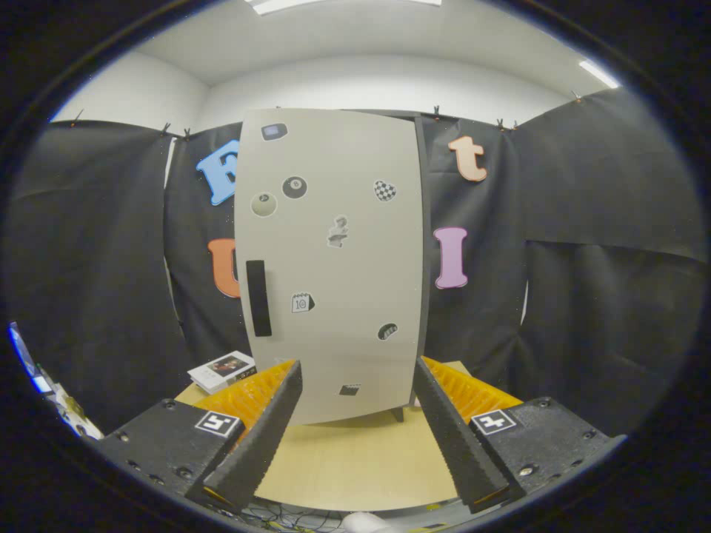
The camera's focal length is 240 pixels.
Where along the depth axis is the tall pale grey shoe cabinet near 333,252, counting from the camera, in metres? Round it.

Around 0.37 metres

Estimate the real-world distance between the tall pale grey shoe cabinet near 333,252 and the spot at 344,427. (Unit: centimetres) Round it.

Around 63 centimetres

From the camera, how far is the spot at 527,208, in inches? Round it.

Around 32 inches

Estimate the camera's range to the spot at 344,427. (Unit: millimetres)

Around 573 millimetres

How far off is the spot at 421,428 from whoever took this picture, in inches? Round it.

Around 21 inches

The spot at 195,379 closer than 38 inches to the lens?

Yes

